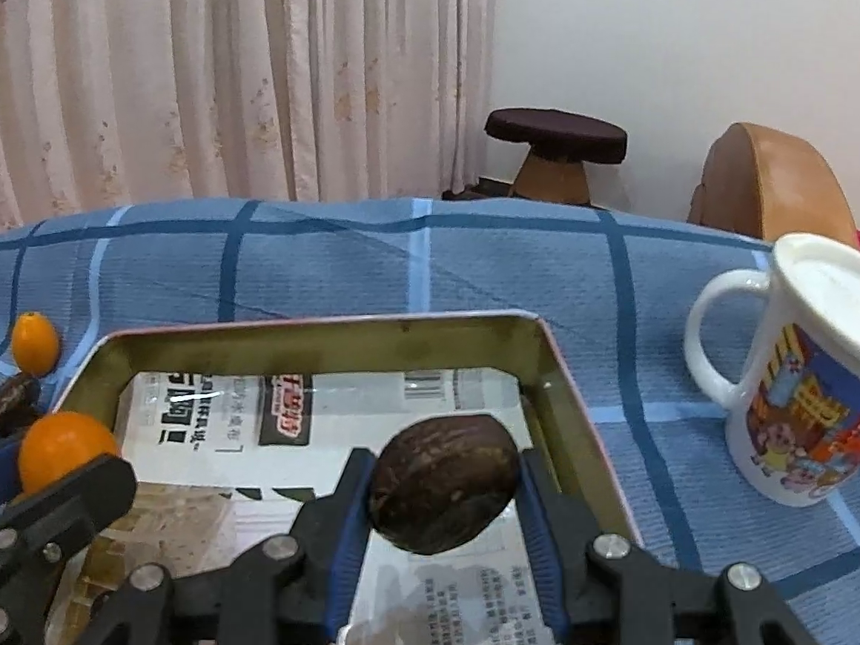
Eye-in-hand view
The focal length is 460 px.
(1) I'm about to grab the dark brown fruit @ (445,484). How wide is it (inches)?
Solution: 1.6 inches
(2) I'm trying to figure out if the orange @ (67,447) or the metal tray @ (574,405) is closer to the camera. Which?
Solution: The orange
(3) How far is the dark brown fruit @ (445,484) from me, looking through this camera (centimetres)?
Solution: 9.7 centimetres
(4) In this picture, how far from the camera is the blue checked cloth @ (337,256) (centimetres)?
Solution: 22.7 centimetres
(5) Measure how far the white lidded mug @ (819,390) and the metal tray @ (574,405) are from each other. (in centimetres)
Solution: 9.6 centimetres
